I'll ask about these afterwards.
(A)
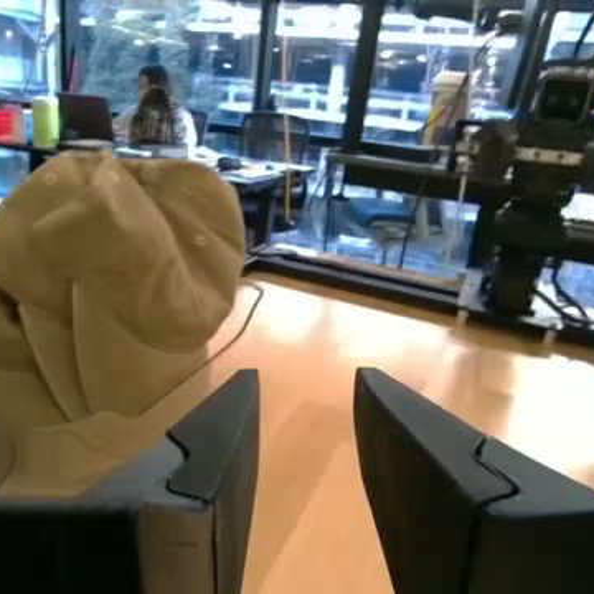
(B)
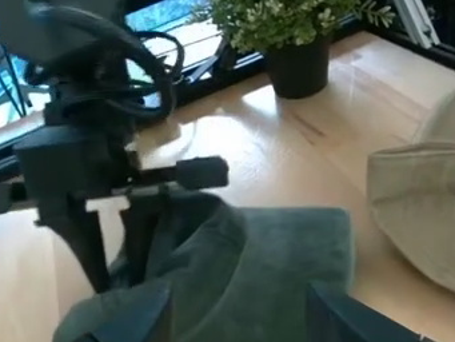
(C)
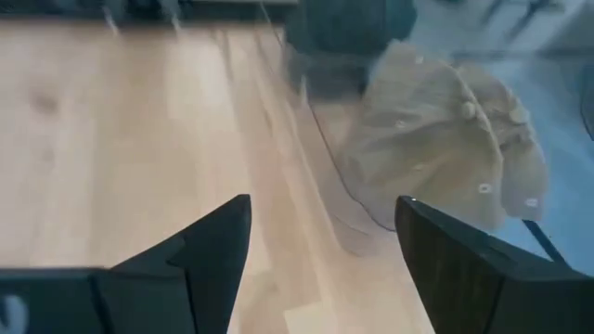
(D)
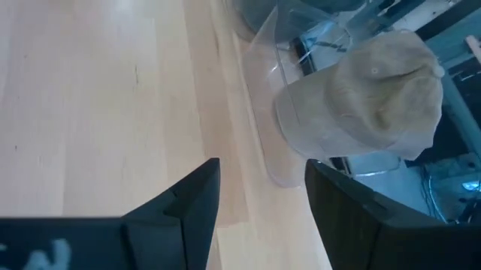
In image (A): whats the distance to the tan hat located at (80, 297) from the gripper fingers Roughly 24 centimetres
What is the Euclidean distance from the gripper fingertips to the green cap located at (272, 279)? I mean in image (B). Roughly 20 centimetres
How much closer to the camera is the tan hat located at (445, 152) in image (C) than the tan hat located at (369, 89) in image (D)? 6 centimetres
